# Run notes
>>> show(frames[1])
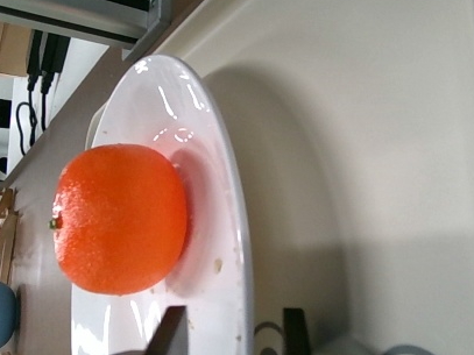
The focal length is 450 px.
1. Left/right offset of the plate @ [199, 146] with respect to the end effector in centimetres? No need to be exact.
2 cm left
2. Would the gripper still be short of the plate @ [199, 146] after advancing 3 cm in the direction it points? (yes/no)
yes
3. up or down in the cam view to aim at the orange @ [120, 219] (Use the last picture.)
up
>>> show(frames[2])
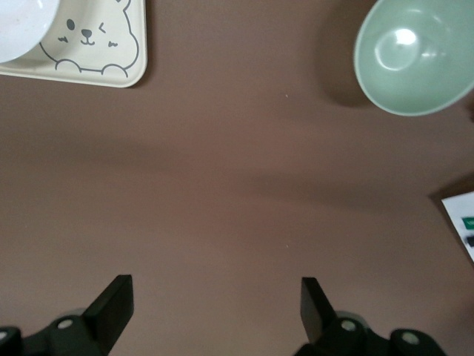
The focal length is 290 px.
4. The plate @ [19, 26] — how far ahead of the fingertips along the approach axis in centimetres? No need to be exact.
about 17 cm
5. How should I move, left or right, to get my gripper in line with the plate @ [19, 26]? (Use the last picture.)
left
